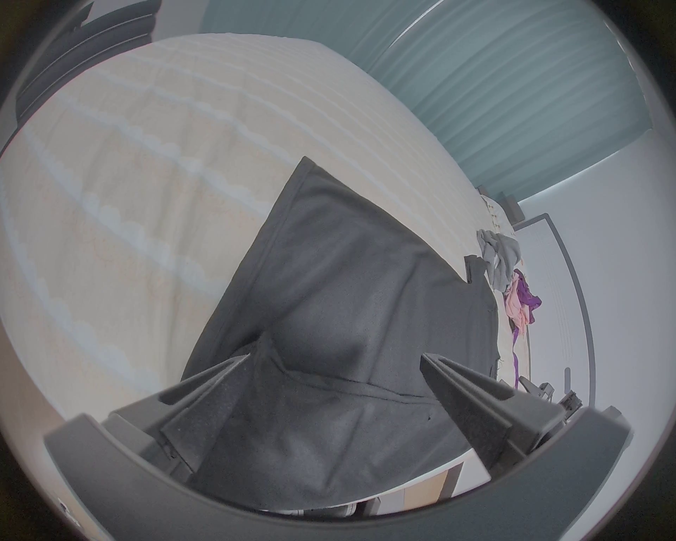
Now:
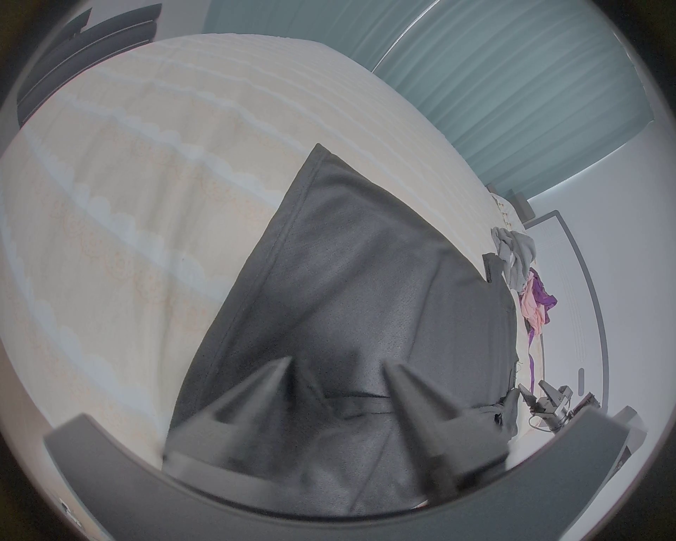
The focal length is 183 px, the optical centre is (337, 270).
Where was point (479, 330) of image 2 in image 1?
[454, 328]
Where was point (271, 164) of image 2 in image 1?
[261, 177]
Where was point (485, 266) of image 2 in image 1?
[466, 268]
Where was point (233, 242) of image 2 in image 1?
[228, 248]
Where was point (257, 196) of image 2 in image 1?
[248, 207]
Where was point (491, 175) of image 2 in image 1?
[484, 178]
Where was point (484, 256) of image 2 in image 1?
[465, 258]
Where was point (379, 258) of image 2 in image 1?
[356, 261]
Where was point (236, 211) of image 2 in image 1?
[230, 221]
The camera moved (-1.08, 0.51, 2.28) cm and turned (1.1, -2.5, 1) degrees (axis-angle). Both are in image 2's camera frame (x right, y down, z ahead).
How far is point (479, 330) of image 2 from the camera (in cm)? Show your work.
In image 1: (454, 328)
Lens distortion: too large to triangulate
Depth ~ 23.2 cm
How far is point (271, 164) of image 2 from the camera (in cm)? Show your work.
In image 1: (261, 177)
Lens distortion: too large to triangulate
Depth ~ 13.7 cm
